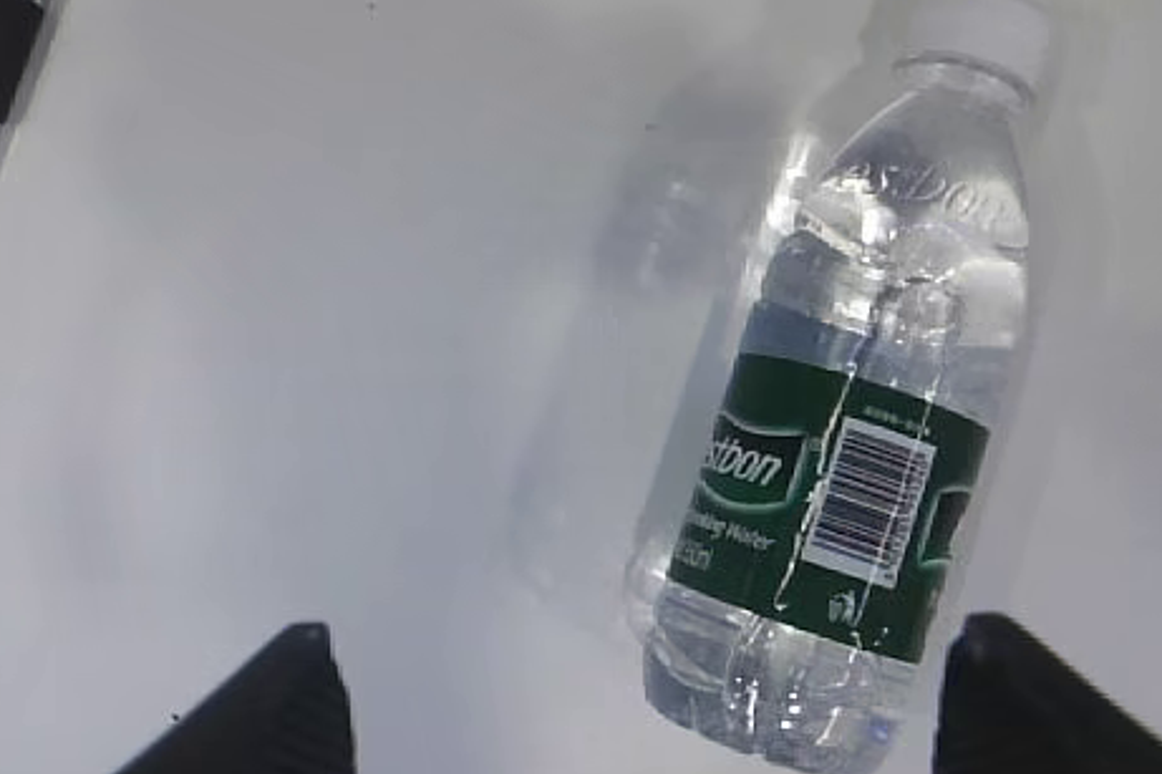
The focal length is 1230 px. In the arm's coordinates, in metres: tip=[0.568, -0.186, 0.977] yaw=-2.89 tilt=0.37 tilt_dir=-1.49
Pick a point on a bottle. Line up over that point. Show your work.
Bottle: at (782, 626)
Spot straight below the gripper: (575, 450)
Offset right in the image ≈ 0.041 m
Offset up in the image ≈ -0.030 m
Image right, in the arm's axes = (cos(yaw), sin(yaw)) = (cos(-2.89), sin(-2.89)) = (-0.969, -0.249)
Image up, in the arm's axes = (-sin(yaw), cos(yaw)) = (0.249, -0.969)
Move = offset right × image right + offset up × image up = 0.041 × (-0.969, -0.249) + (-0.030) × (0.249, -0.969) = (-0.047, 0.019) m
Goal = tip + move = (0.568, -0.186) + (-0.047, 0.019) = (0.521, -0.167) m
Length of the move = √((-0.047)² + 0.019²) = 0.051 m
Lined up before moving (within 0.02 m)? 0.051 ≥ 0.02, so no
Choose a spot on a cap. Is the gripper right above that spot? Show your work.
Cap: at (1001, 28)
Spot straight below the gripper: (575, 450)
Offset right in the image ≈ 0.095 m
Offset up in the image ≈ 0.096 m
Image right, in the arm's axes = (cos(yaw), sin(yaw)) = (cos(-2.89), sin(-2.89)) = (-0.969, -0.249)
Image up, in the arm's axes = (-sin(yaw), cos(yaw)) = (0.249, -0.969)
Move = offset right × image right + offset up × image up = 0.095 × (-0.969, -0.249) + 0.096 × (0.249, -0.969) = (-0.068, -0.117) m
Goal = tip + move = (0.568, -0.186) + (-0.068, -0.117) = (0.500, -0.303) m
Length of the move = √((-0.068)² + (-0.117)²) = 0.135 m
Lined up (within 0.02 m)? 0.135 ≥ 0.02, so no
